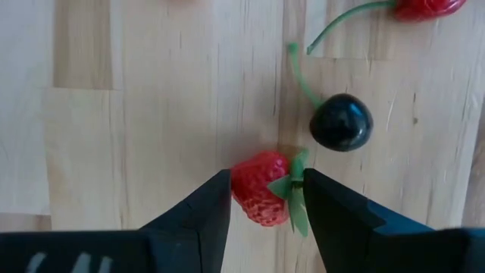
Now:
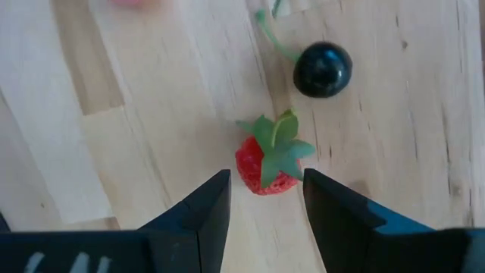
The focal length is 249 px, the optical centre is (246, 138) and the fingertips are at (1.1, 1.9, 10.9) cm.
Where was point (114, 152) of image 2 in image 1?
[79, 139]
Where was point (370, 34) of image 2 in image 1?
[389, 101]
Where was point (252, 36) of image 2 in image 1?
[278, 66]
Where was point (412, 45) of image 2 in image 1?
[421, 123]
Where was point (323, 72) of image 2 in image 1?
[343, 124]
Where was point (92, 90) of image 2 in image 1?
[75, 61]
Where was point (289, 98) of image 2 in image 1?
[295, 139]
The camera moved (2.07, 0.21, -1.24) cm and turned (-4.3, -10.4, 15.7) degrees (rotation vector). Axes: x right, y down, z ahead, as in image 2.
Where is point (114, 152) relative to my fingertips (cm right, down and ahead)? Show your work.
Same point in image 1: (79, 139)
Lens distortion: small
Corrected for the turn = (79, 139) rotated by (4.3, 10.4, -15.7) degrees = (141, 156)
Disparity in x = 141 - 114 = 27 px
Pixels from centre = 141 - 246 = -105 px
Depth = (focal length * move right - pixels from centre * move ahead) / disparity = (249 * 2.07 - (-105) * (-1.24)) / 27 = (515.43 - 130.2) / 27 = 385.23 / 27 = 14.3 cm
Right of the camera = (x - centre x) * depth / focal length = (114 - 246) * 14.3 / 249 = -7.6 cm
Down from the camera = (y - centre y) * depth / focal length = (152 - 138) * 14.3 / 249 = 0.8 cm
From the fingertips = (right, down, depth) - fingertips = (-7.6, 0.8, 14.3) - (1.1, 1.9, 10.9) = (-8.7, -1.1, 3.4) cm
Would the fingertips close on that exact spot? no
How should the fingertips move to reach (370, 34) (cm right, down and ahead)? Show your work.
Same point in image 1: (389, 101)
Lens distortion: small
Corrected for the turn = (389, 101) rotated by (4.3, 10.4, -15.7) degrees = (439, 25)
Disparity in x = 439 - 370 = 69 px
Pixels from centre = 439 - 246 = 193 px
Depth = (focal length * move right - pixels from centre * move ahead) / disparity = (249 * 2.07 - 193 * (-1.24)) / 69 = (515.43 - (-239.32)) / 69 = 754.75 / 69 = 10.9 cm
Right of the camera = (x - centre x) * depth / focal length = (370 - 246) * 10.9 / 249 = 5.4 cm
Down from the camera = (y - centre y) * depth / focal length = (34 - 138) * 10.9 / 249 = -4.6 cm
From the fingertips = (right, down, depth) - fingertips = (5.4, -4.6, 10.9) - (1.1, 1.9, 10.9) = (4.3, -6.5, 0.0) cm
Would the fingertips close on that exact spot? no
